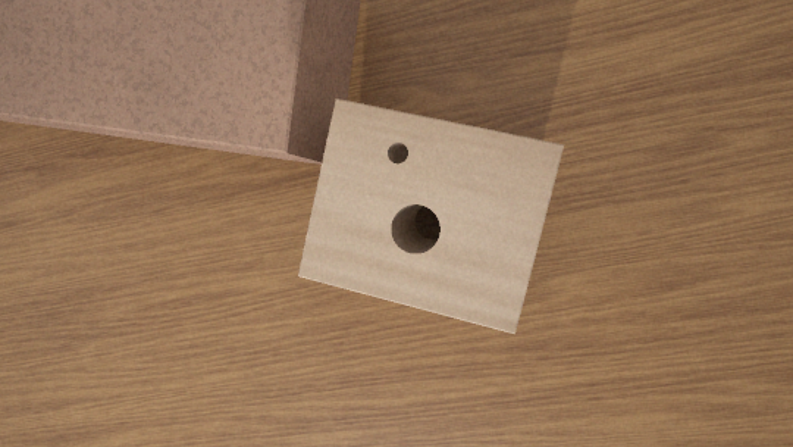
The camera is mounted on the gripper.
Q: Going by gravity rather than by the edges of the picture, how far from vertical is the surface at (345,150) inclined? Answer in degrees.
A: 90
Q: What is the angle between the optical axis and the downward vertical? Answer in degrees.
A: 9
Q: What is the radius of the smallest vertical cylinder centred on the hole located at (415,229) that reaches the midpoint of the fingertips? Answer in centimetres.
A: 6
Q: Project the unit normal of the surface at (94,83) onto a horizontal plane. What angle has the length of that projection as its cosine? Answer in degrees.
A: 90
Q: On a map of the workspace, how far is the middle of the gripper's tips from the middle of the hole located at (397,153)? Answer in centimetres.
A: 8
